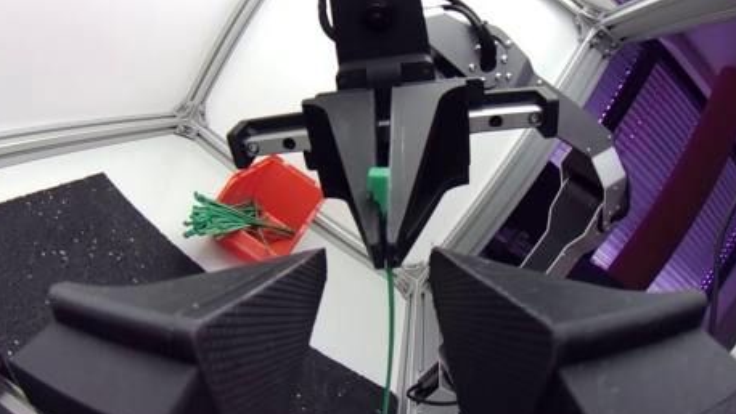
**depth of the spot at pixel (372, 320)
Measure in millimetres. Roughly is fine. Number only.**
668

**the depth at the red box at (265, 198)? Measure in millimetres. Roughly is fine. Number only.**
746

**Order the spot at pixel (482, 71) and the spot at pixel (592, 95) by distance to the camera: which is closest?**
spot at pixel (482, 71)

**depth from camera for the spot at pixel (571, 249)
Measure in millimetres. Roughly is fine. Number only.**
326

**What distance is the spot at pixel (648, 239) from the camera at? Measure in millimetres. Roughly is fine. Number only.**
1740

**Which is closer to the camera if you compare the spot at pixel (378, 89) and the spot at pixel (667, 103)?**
spot at pixel (378, 89)

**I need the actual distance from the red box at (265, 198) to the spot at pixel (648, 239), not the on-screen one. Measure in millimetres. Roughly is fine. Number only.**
2169

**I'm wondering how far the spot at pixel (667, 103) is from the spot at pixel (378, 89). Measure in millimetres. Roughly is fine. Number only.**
3023

